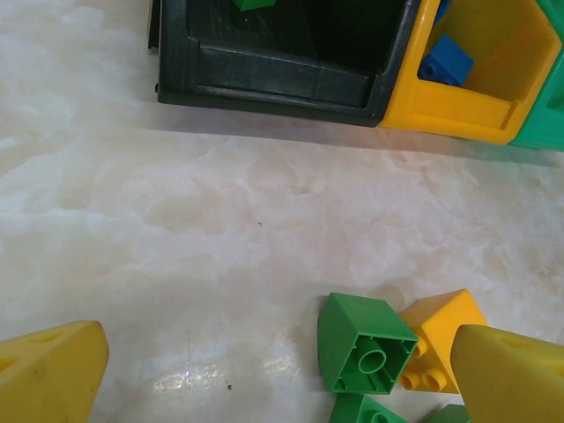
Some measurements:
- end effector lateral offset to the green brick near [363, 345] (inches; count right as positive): 1.4
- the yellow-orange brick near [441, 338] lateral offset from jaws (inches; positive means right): 2.8
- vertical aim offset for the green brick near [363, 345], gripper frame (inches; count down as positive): 1.7
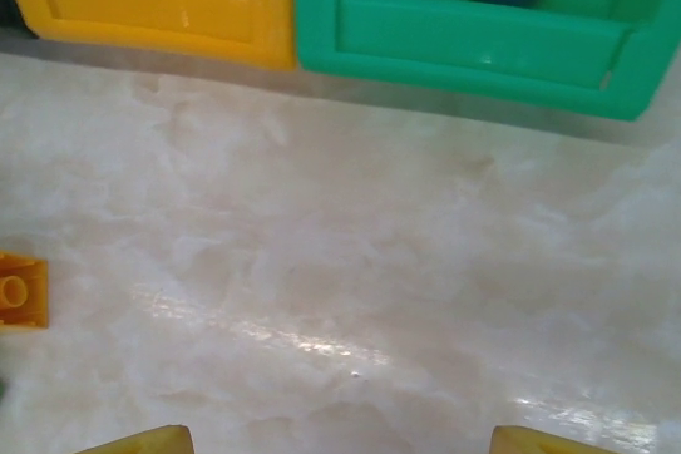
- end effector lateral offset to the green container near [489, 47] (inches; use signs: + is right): 1.9
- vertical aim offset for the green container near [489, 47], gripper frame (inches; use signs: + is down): -2.6
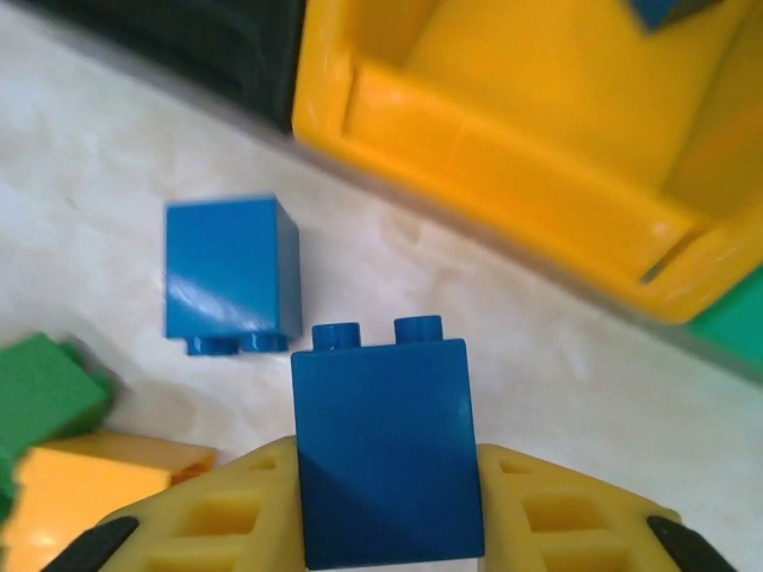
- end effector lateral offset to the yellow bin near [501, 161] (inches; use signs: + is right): 1.2
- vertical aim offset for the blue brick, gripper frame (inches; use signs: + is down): -0.4
